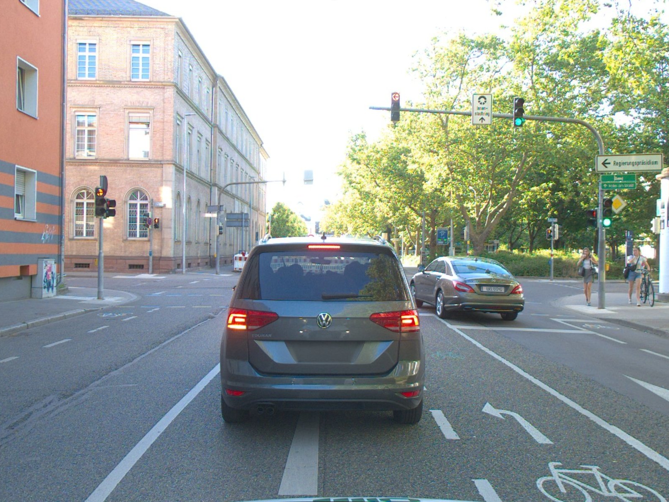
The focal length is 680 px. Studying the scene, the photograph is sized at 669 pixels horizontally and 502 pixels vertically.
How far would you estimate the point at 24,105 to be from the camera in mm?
18937

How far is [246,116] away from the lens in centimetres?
6425

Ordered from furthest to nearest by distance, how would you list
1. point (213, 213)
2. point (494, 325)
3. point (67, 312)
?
point (213, 213), point (67, 312), point (494, 325)

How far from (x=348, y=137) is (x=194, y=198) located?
80.0ft

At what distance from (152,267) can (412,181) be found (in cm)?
3026

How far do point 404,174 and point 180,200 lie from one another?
951 inches

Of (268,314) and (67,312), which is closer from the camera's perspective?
(268,314)

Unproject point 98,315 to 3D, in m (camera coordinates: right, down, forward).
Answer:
(-5.55, 1.45, 15.84)

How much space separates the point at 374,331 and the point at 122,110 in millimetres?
35517

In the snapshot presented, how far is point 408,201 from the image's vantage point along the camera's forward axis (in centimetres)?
6654

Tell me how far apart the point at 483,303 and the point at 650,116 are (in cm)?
3466

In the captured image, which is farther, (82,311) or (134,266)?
(134,266)

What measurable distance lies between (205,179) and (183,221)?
7243 mm

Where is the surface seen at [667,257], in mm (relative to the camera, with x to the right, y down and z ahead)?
(10773, 181, 21900)

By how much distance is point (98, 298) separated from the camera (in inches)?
811

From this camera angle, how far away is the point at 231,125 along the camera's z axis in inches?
2272

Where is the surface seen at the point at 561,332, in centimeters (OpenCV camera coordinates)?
(456, 156, 1359)

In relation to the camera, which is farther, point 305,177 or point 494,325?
point 305,177

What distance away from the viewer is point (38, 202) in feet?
62.5

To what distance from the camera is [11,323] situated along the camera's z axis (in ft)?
43.1

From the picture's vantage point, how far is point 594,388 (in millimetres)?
7970

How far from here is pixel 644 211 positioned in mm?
45028

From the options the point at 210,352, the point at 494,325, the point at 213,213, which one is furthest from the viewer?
the point at 213,213
